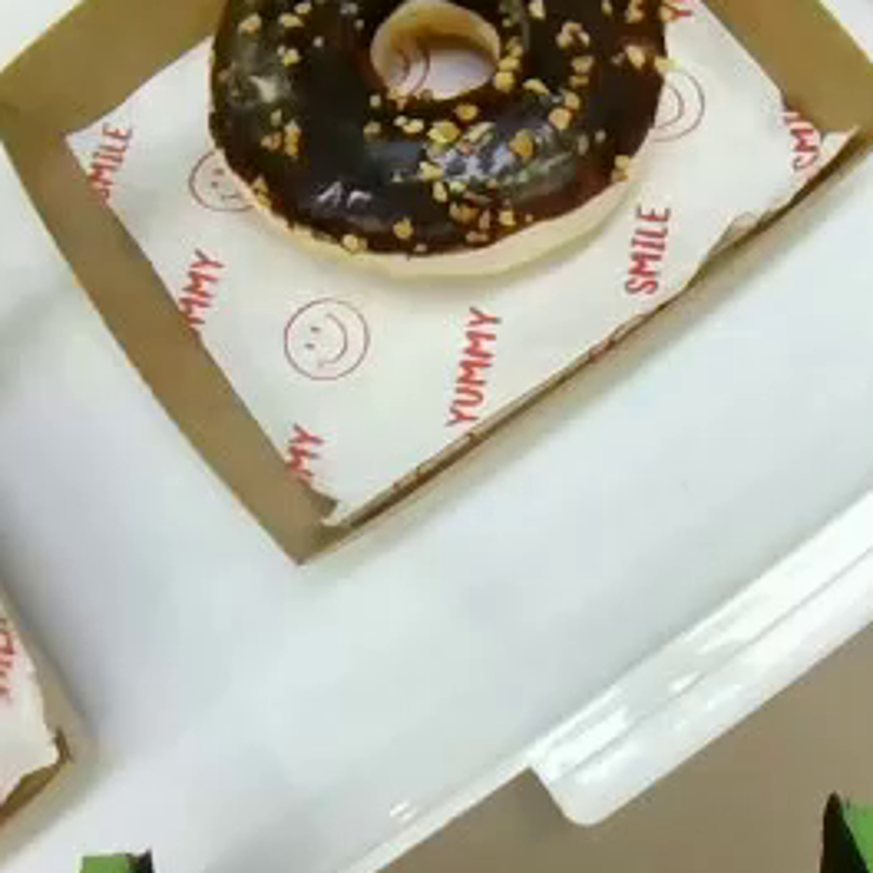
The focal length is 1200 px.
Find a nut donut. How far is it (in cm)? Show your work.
Pixel: (424, 183)
Opposite edges: (213, 72), (663, 72)
Span in the image = 663 - 213 = 450 px
True span ≈ 8.8 cm
Distance = focal length · true span / span in the image = 1200 · 8.8 / 450 = 23.5 cm
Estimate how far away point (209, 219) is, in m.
0.26
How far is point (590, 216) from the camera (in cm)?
22.9
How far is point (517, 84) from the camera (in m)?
0.21
